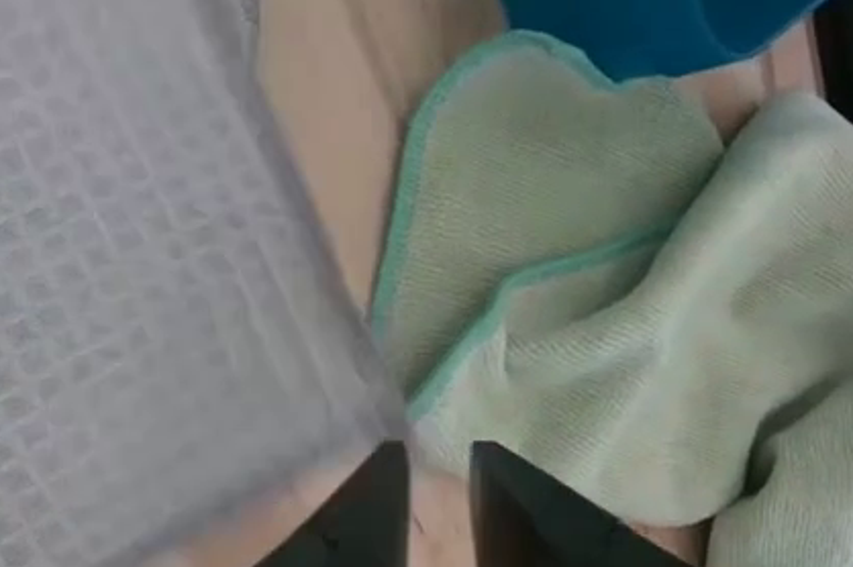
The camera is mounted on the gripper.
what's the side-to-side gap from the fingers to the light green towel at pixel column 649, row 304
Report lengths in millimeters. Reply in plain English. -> Laterally, the light green towel at pixel column 649, row 304 lies away from the gripper tips by 79 millimeters right.
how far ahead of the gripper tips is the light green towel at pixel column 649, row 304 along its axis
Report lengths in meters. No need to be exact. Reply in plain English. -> The light green towel at pixel column 649, row 304 lies ahead of the gripper tips, along the gripper axis, by 0.11 meters.
